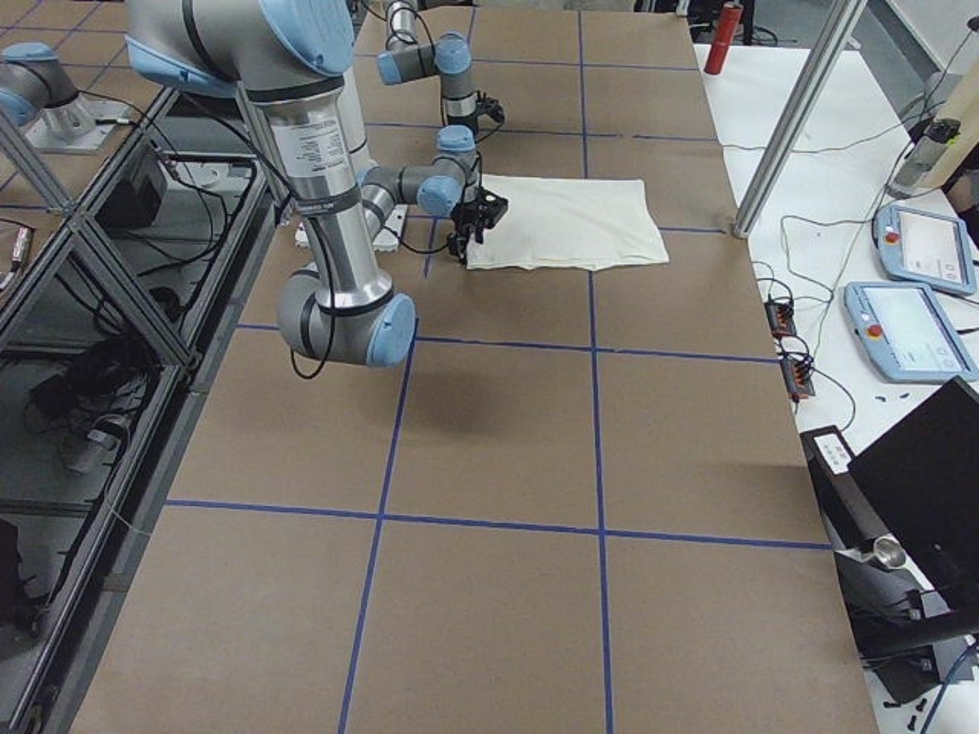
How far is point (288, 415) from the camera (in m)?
1.145
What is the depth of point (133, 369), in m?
2.027
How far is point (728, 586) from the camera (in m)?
0.954
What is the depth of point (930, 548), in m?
0.901
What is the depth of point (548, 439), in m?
1.113
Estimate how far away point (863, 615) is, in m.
0.992
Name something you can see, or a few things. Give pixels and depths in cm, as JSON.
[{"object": "orange black connector box", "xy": [779, 314], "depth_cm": 138.0}, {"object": "aluminium frame post", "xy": [840, 26], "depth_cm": 101.9}, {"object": "red cylinder bottle", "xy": [728, 23], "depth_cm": 194.7}, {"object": "clear water bottle", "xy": [920, 158], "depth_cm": 161.9}]
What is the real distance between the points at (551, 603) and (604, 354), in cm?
52.9
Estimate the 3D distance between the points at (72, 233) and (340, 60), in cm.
132.3
